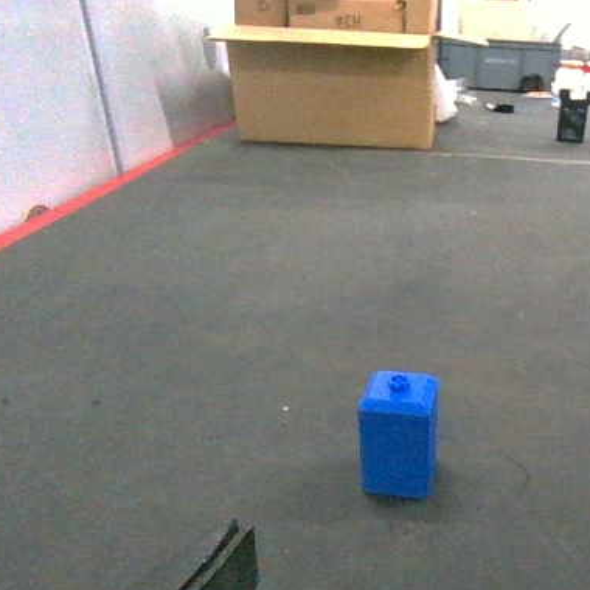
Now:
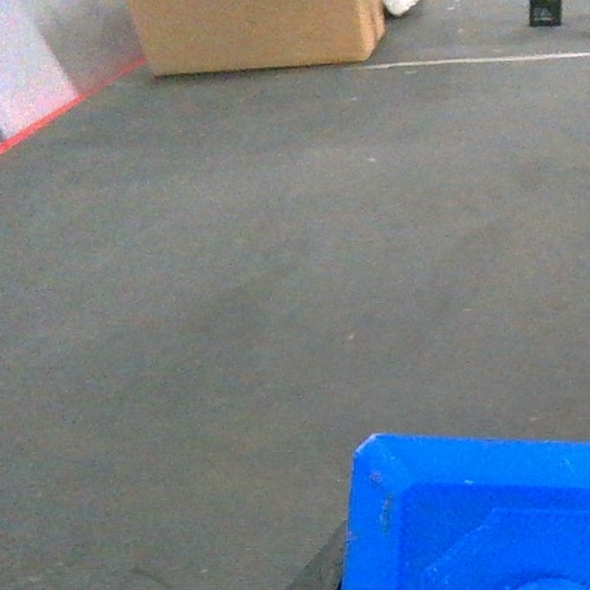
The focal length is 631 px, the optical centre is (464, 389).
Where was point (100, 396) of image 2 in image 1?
[332, 335]
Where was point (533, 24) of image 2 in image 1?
[560, 139]
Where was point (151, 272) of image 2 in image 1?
[324, 266]
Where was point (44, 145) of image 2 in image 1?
[168, 178]
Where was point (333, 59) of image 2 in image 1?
[401, 144]
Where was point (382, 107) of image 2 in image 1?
[460, 181]
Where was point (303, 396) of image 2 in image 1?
[501, 345]
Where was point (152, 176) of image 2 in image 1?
[283, 207]
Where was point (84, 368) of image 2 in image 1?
[307, 318]
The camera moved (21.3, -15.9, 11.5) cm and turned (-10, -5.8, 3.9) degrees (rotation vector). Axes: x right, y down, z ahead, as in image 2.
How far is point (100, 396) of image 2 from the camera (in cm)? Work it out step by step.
Match in image 1: (332, 335)
Lens distortion: small
Without the rotation = (332, 335) rotated by (10, 5.8, -3.9) degrees = (388, 230)
Shift in x = 388 - 100 = 288 px
Pixels from centre = 388 - 464 = -76 px
Depth = (focal length * move right - pixels from centre * move ahead) / shift = (631 * 21.3 - (-76) * 11.5) / 288 = (13440.3 - (-874)) / 288 = 14314.3 / 288 = 49.7 cm
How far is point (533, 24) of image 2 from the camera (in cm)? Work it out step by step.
Match in image 1: (560, 139)
Lens distortion: small
Without the rotation = (560, 139) rotated by (10, 5.8, -3.9) degrees = (616, -16)
Shift in x = 616 - 533 = 83 px
Pixels from centre = 616 - 464 = 152 px
Depth = (focal length * move right - pixels from centre * move ahead) / shift = (631 * 21.3 - 152 * 11.5) / 83 = (13440.3 - 1748) / 83 = 11692.3 / 83 = 140.9 cm
